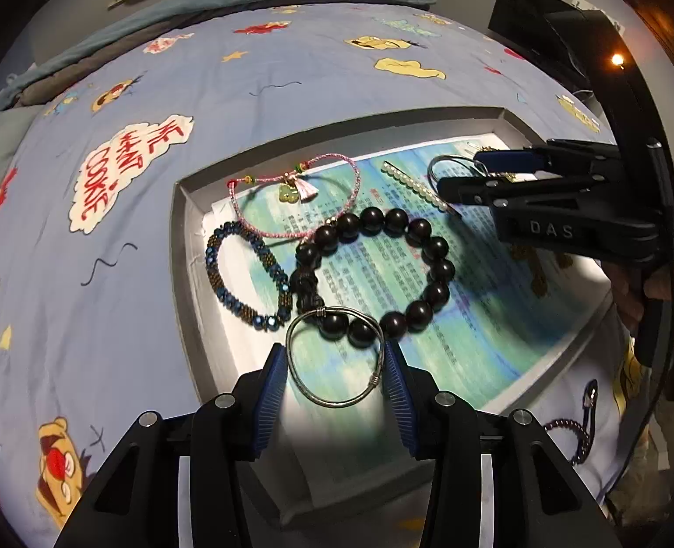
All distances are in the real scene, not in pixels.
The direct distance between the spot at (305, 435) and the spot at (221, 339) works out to 6.3 cm.
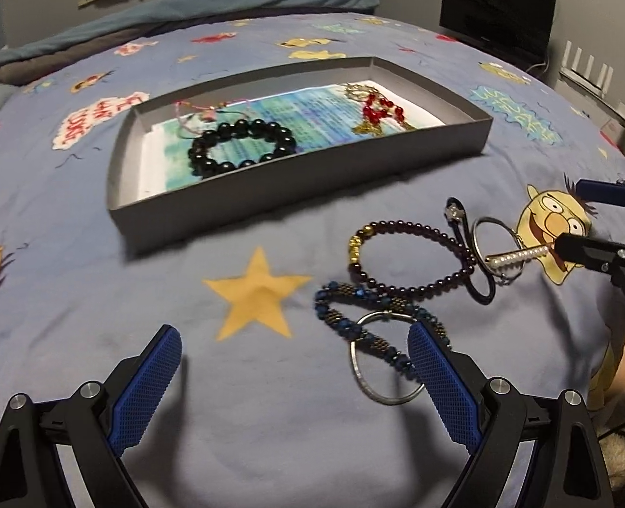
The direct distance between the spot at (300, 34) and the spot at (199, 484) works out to 78.8 cm.
